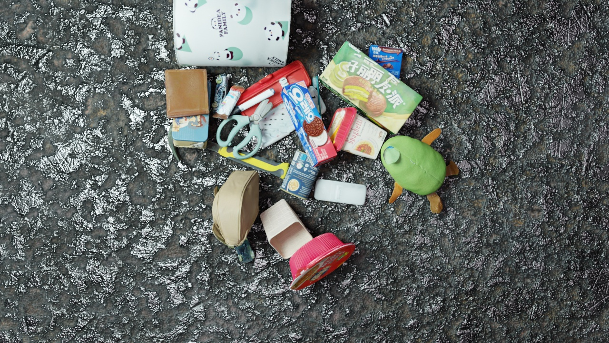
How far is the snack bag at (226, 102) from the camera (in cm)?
108.7
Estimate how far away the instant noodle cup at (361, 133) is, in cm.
110.5
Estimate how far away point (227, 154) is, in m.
1.120
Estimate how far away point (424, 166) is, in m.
1.060
